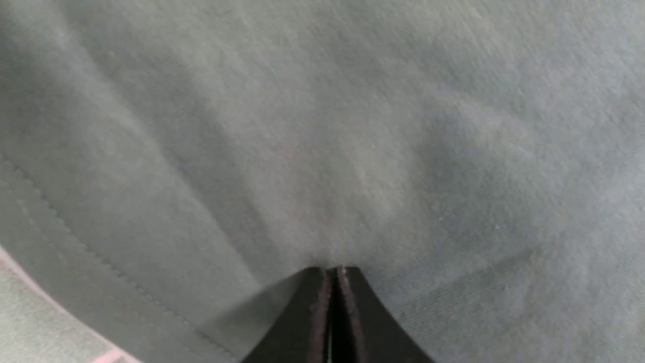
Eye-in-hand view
1. Depth estimate for pixel (x=490, y=161), please. Answer in inches.
4.1 in.
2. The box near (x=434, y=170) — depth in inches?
No box visible.
3. How far into the scene is pixel (x=296, y=87), counting from the camera in inches?
3.7 in.
